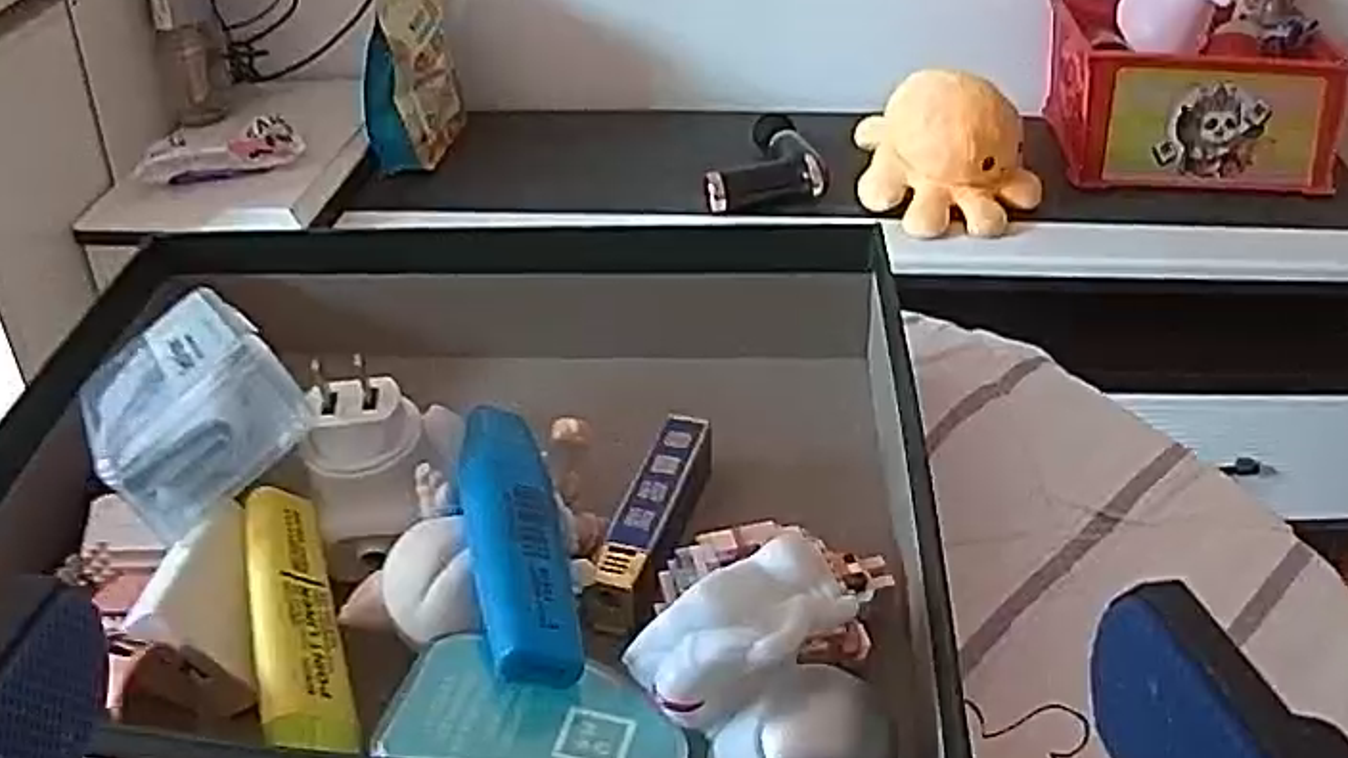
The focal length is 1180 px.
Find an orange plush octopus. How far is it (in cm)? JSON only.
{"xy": [941, 146], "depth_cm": 113.3}
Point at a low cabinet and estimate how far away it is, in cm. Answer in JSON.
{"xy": [1170, 251], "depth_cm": 108.0}
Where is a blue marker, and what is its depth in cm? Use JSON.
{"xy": [523, 548], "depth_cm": 28.5}
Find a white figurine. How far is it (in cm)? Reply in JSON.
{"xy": [740, 615], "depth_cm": 24.7}
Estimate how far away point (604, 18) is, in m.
1.44
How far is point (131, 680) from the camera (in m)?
0.26
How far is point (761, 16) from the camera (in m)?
1.40
